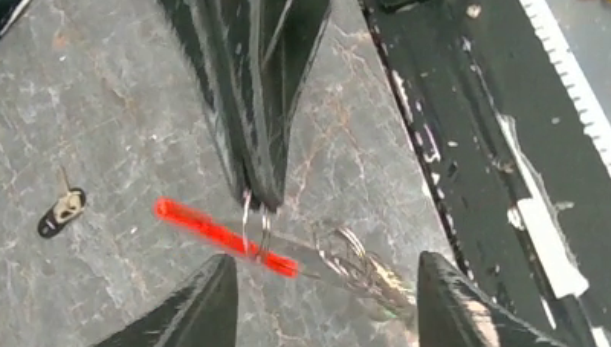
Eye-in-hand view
* **range the surface at (251, 254) to the surface at (113, 298) (inches):** 4
* **distance from camera to the surface at (292, 243) (inches):** 19
* **distance from camera to the surface at (113, 298) (inches):** 20
